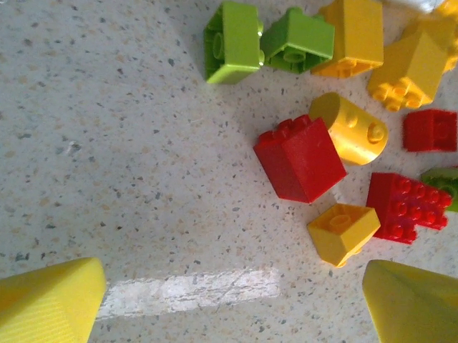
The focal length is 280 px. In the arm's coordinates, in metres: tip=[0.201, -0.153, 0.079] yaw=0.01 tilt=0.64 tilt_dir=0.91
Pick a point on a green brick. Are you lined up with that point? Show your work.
Green brick: pixel (442, 179)
Going straight down, the gripper lands at: (181, 232)
Error right in the image ≈ 0.206 m
Error up in the image ≈ 0.030 m
Image right, in the arm's axes = (cos(yaw), sin(yaw)) = (cos(0.01), sin(0.01)) = (1.000, 0.010)
Image up, in the arm's axes = (-sin(yaw), cos(yaw)) = (-0.010, 1.000)
Move = error right · image right + error up · image up = 0.206 · (1.000, 0.010) + 0.030 · (-0.010, 1.000) = (0.206, 0.032) m
Goal = tip + move = (0.201, -0.153) + (0.206, 0.032) = (0.407, -0.121) m
Distance to move = √(0.206² + 0.032²) = 0.208 m
Lined up (within 0.02 m)? 0.208 ≥ 0.02, so no
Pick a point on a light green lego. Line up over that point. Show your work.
Light green lego: pixel (234, 56)
Going straight down, the gripper lands at: (181, 232)
Error right in the image ≈ 0.017 m
Error up in the image ≈ 0.091 m
Image right, in the arm's axes = (cos(yaw), sin(yaw)) = (cos(0.01), sin(0.01)) = (1.000, 0.010)
Image up, in the arm's axes = (-sin(yaw), cos(yaw)) = (-0.010, 1.000)
Move = error right · image right + error up · image up = 0.017 · (1.000, 0.010) + 0.091 · (-0.010, 1.000) = (0.016, 0.091) m
Goal = tip + move = (0.201, -0.153) + (0.016, 0.091) = (0.217, -0.062) m
Distance to move = √(0.016² + 0.091²) = 0.092 m
Lined up before the move (within 0.02 m)? 0.092 ≥ 0.02, so no
